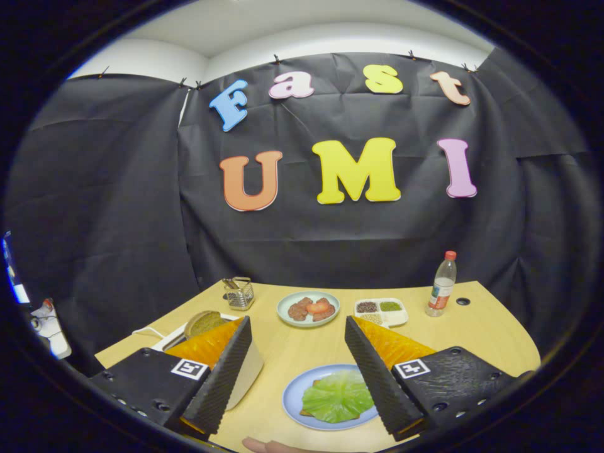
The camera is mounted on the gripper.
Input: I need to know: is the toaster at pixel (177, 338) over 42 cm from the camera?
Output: No.
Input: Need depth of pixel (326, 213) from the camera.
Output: About 85.6 cm.
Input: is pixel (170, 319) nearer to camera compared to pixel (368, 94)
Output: Yes.
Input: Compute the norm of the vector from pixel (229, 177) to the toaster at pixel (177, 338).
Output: About 87.3 cm.
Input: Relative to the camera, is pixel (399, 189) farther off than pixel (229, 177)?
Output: No.
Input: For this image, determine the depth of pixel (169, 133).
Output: About 88.3 cm.
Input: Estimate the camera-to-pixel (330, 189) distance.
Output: About 84.3 cm.
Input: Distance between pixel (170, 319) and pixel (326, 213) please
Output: About 78.7 cm.
